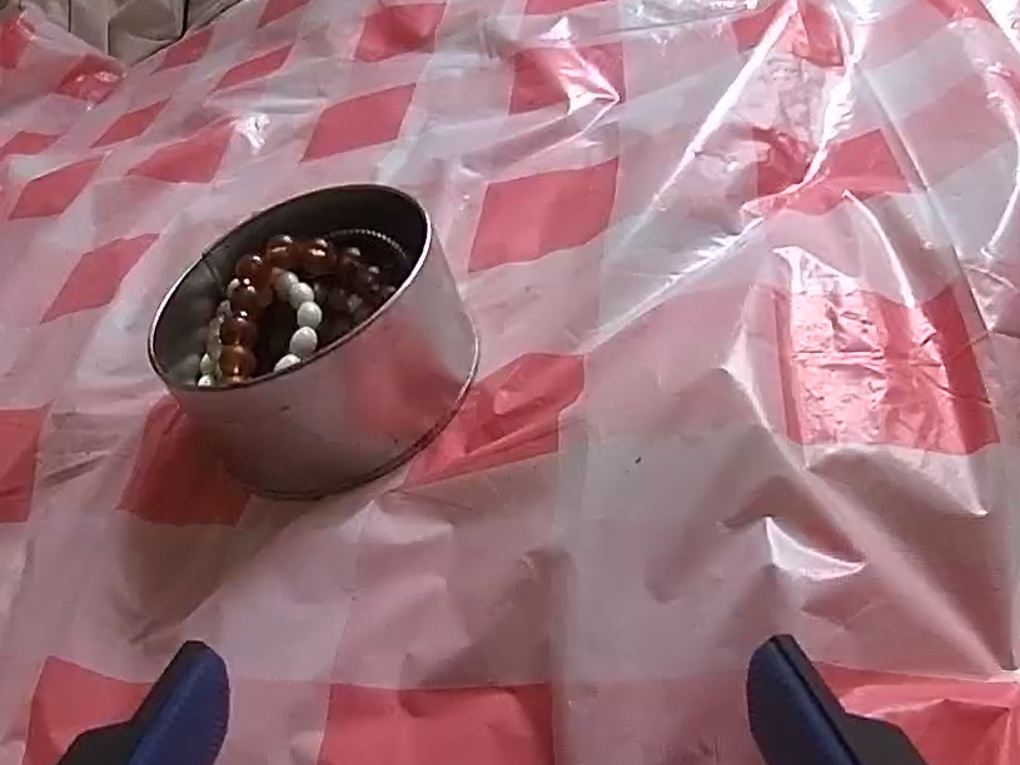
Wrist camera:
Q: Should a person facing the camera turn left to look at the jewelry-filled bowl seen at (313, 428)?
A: No.
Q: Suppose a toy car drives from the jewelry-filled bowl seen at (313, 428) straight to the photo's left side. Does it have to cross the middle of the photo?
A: No.
